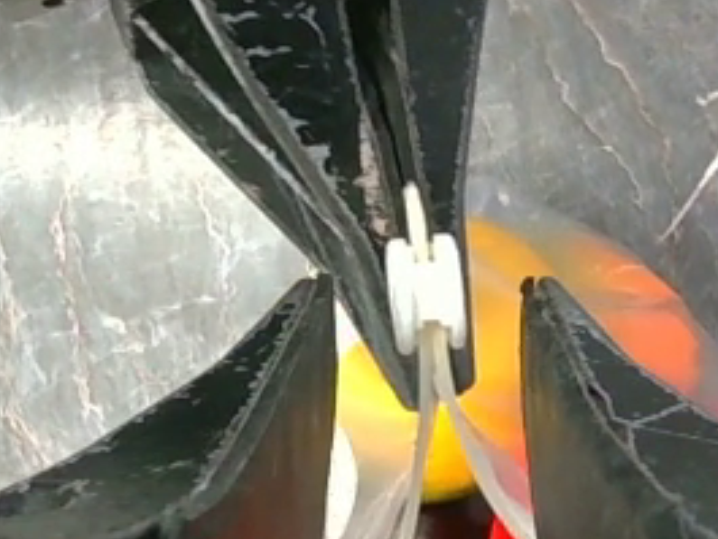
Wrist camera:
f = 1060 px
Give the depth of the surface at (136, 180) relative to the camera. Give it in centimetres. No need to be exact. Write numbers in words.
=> Forty-one centimetres.
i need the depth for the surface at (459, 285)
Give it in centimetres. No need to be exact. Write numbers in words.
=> Sixteen centimetres.
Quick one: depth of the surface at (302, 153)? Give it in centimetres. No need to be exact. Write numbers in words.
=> Fourteen centimetres.
